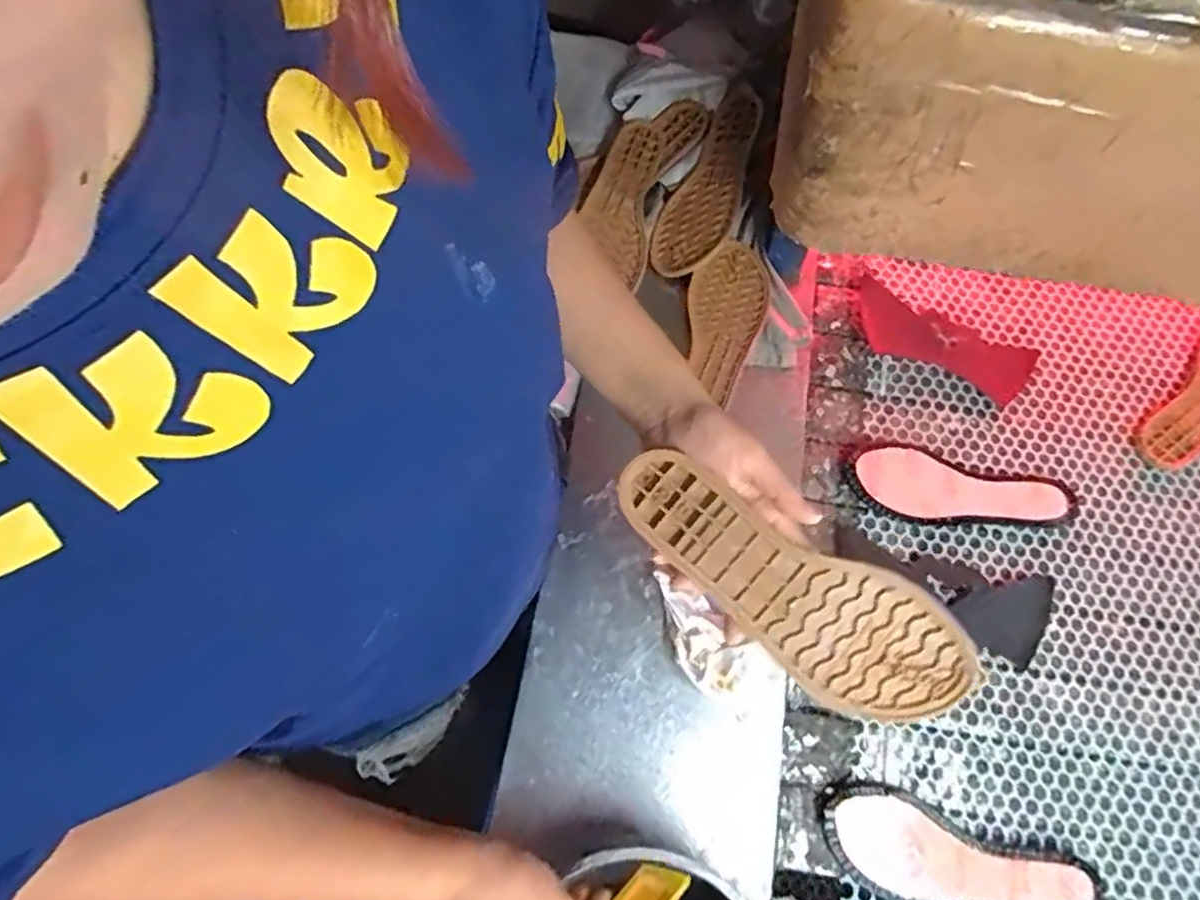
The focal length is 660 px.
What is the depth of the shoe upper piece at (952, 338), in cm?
75.2
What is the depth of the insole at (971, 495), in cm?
69.0
